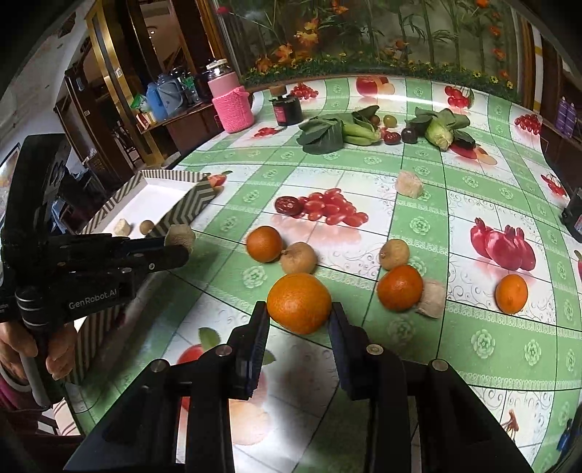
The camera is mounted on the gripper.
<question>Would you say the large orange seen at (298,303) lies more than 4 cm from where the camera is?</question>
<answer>Yes</answer>
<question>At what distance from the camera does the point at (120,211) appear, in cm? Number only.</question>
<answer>32.7</answer>
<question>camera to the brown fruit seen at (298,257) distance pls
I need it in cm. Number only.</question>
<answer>16.3</answer>
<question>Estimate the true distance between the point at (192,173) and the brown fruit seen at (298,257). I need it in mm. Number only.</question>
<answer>215</answer>
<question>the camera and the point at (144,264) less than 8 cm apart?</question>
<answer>No</answer>
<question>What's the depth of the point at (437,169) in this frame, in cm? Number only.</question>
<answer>23.2</answer>
